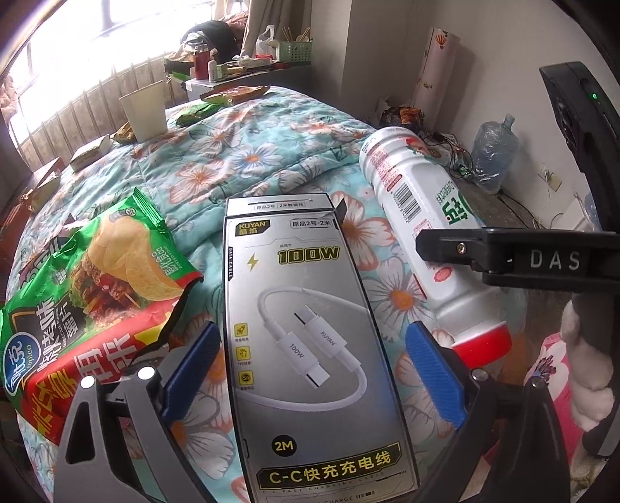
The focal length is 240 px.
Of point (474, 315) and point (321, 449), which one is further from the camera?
point (474, 315)

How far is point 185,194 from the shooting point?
194mm

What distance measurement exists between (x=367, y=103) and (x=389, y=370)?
1581 millimetres

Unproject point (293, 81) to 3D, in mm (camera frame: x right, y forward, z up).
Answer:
(-82, 939, 886)

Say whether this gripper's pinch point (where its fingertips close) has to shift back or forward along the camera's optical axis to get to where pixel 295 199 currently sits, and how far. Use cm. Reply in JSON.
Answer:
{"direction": "forward", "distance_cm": 4.7}

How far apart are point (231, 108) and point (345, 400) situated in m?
0.378

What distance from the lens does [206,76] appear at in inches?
31.26

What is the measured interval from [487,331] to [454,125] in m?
1.640

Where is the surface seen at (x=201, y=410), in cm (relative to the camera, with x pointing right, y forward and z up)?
(-6.3, 10.9, -8.8)

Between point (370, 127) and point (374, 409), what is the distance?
0.319 metres

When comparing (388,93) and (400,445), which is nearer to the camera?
(400,445)

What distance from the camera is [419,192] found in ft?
0.436

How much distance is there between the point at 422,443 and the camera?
0.098m

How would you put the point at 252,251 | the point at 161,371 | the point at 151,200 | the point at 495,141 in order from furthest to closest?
the point at 495,141
the point at 151,200
the point at 252,251
the point at 161,371

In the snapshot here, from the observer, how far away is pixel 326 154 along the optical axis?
8.96 inches

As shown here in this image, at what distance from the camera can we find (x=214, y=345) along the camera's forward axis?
101mm

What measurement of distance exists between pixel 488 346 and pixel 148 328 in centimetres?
18.8

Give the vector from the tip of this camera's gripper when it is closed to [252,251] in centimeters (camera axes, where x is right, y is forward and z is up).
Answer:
(-3.5, 1.5, 4.0)

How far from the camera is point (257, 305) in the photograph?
4.84 inches

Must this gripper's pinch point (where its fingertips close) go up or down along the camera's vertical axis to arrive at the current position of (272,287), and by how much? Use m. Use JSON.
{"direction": "up", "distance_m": 0.020}

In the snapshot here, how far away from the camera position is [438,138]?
1134 mm

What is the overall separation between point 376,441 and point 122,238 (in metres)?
0.202

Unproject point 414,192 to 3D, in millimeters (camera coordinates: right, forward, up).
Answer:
(65, 135, 42)

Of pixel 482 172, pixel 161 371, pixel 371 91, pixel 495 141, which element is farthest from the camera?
pixel 371 91

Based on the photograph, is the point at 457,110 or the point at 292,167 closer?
the point at 292,167

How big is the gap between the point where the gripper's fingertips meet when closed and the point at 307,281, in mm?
23

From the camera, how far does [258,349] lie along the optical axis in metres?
0.109
